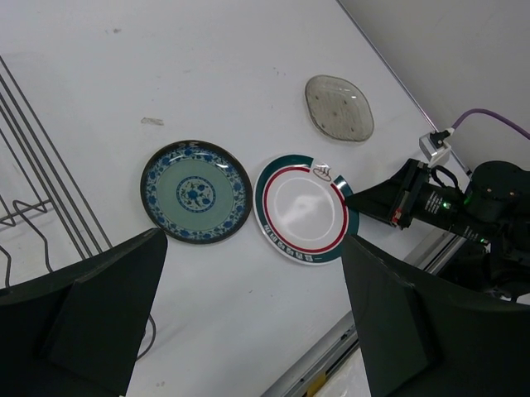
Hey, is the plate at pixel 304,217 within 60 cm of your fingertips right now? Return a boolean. true
